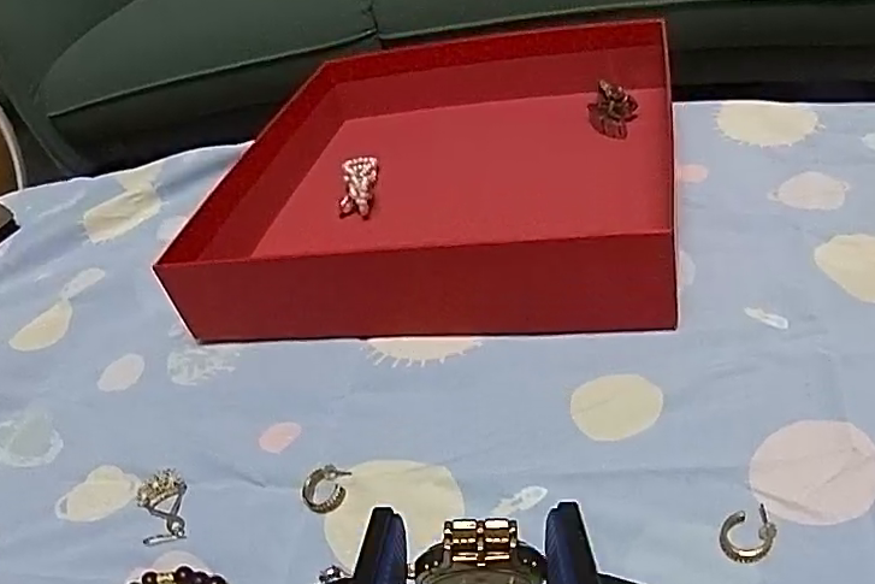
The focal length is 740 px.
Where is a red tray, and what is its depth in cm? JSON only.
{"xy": [514, 136], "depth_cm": 44.3}
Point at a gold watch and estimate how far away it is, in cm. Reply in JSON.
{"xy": [480, 565], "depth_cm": 12.1}
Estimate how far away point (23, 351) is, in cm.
39.7
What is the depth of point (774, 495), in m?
0.225
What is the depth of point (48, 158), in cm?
128.1
